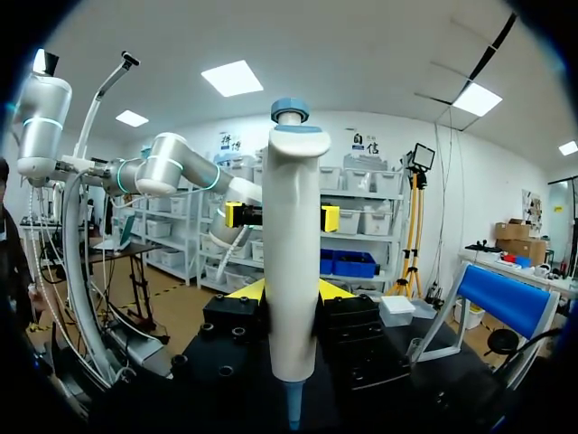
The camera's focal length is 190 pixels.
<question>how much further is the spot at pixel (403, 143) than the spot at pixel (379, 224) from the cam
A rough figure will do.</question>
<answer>~50 cm</answer>
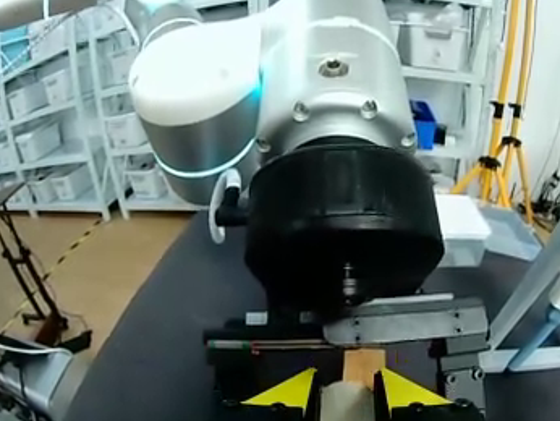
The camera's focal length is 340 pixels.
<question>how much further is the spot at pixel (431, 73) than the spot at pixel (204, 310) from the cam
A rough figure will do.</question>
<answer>~99 cm</answer>
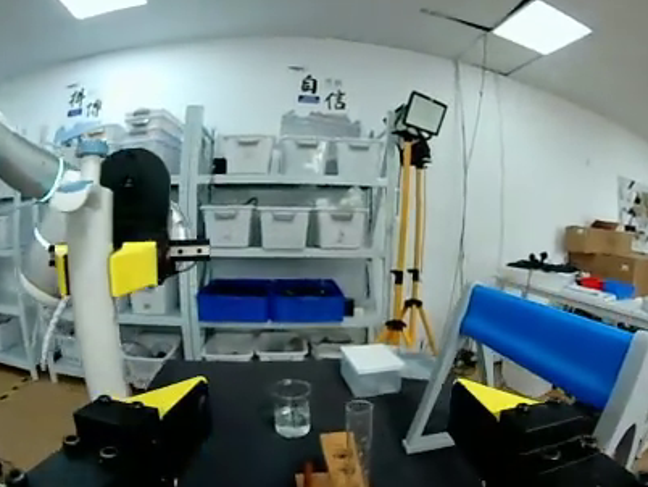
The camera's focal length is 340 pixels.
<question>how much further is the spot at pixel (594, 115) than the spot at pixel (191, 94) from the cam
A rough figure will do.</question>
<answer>~57 cm</answer>
